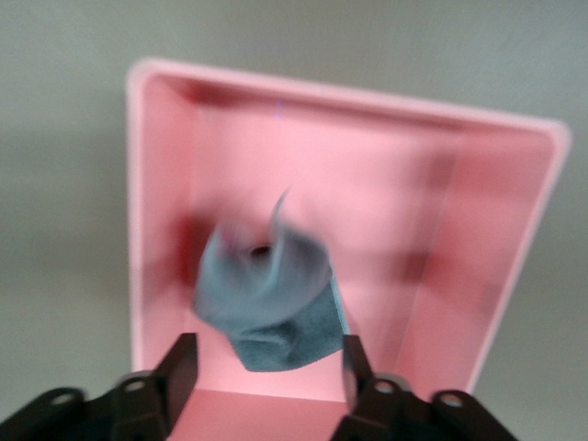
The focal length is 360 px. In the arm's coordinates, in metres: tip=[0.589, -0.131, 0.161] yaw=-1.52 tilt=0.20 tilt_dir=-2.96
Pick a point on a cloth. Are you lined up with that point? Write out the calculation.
Cloth: pixel (272, 310)
Where the gripper would land: (276, 257)
Gap right in the image: about -0.003 m
Gap up in the image: about -0.039 m
Image right, in the arm's axes = (cos(yaw), sin(yaw)) = (cos(-1.52), sin(-1.52)) = (0.051, -0.999)
Image up, in the arm's axes = (-sin(yaw), cos(yaw)) = (0.999, 0.051)
Move = gap right * image right + gap up * image up = -0.003 * (0.051, -0.999) + (-0.039) * (0.999, 0.051) = (-0.039, 0.001) m
Target = tip + move = (0.589, -0.131) + (-0.039, 0.001) = (0.550, -0.130) m
Distance to move = sqrt((-0.039)^2 + 0.001^2) = 0.039 m
Lined up (within 0.02 m)? 0.039 >= 0.02, so no
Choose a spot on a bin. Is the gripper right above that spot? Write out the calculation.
Bin: pixel (151, 193)
Where the gripper would land: (276, 257)
Gap right in the image: about -0.075 m
Gap up in the image: about 0.057 m
Image right, in the arm's axes = (cos(yaw), sin(yaw)) = (cos(-1.52), sin(-1.52)) = (0.051, -0.999)
Image up, in the arm's axes = (-sin(yaw), cos(yaw)) = (0.999, 0.051)
Move = gap right * image right + gap up * image up = -0.075 * (0.051, -0.999) + 0.057 * (0.999, 0.051) = (0.053, 0.078) m
Target = tip + move = (0.589, -0.131) + (0.053, 0.078) = (0.642, -0.053) m
Distance to move = sqrt(0.053^2 + 0.078^2) = 0.094 m
Lined up (within 0.02 m)? 0.094 >= 0.02, so no
